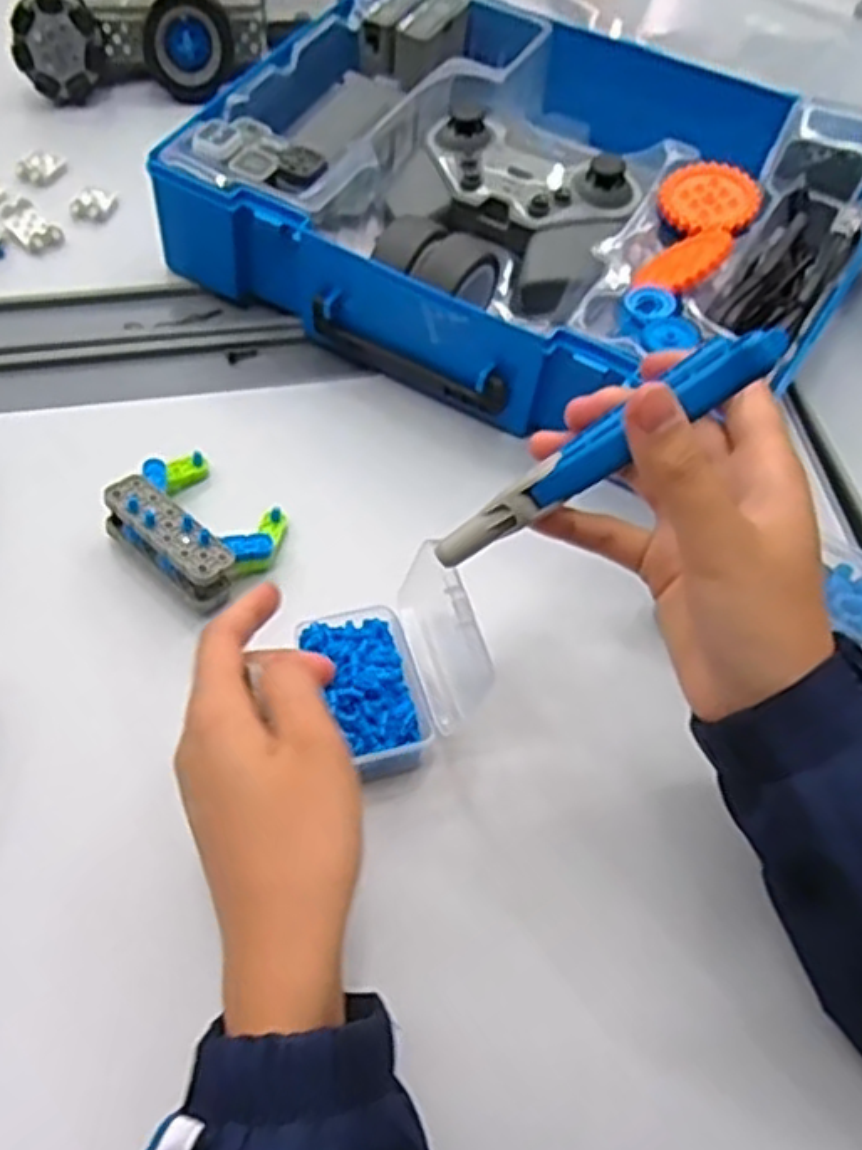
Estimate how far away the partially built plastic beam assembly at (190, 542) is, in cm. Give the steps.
Edge pixels: (135, 472), (259, 575)
Real size across the view ~ 8.2 cm
Size in the image = sqrt((259 - 135)**2 + (575 - 472)**2) = 161 px
Focal length ~ 950 px
Distance = focal length * real size / size in the image = 950 * 8.2 / 161 = 48.4 cm
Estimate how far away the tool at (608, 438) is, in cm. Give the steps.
Edge pixels: (435, 552), (782, 330)
Real size across the view ~ 14.7 cm
Size in the image = sqrt((782 - 435)**2 + (552 - 330)**2) = 412 px
Distance = focal length * real size / size in the image = 950 * 14.7 / 412 = 33.9 cm
